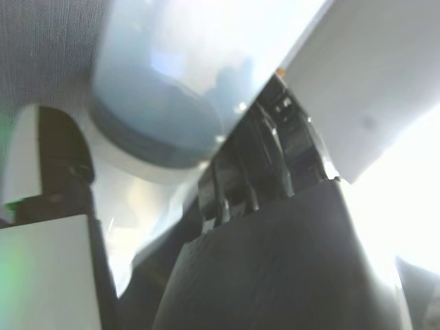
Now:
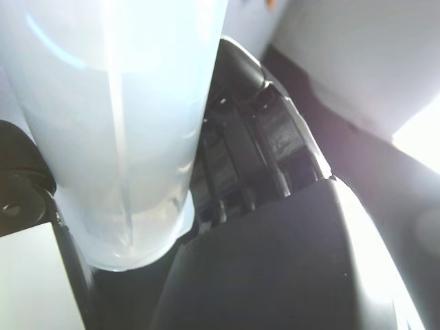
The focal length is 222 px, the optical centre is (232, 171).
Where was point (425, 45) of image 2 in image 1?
[353, 144]
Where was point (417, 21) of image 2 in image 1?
[346, 129]
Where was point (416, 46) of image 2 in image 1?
[347, 144]
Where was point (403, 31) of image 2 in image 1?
[338, 134]
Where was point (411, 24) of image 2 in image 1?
[342, 130]
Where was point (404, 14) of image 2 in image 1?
[337, 123]
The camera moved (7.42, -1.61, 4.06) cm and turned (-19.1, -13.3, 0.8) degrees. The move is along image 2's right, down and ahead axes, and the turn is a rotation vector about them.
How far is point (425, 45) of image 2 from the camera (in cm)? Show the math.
In image 1: (353, 144)
Lens distortion: too large to triangulate
Depth by eye ≈ 36.2 cm
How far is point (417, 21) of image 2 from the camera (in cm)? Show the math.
In image 1: (346, 129)
Lens distortion: too large to triangulate
Depth by eye ≈ 34.8 cm
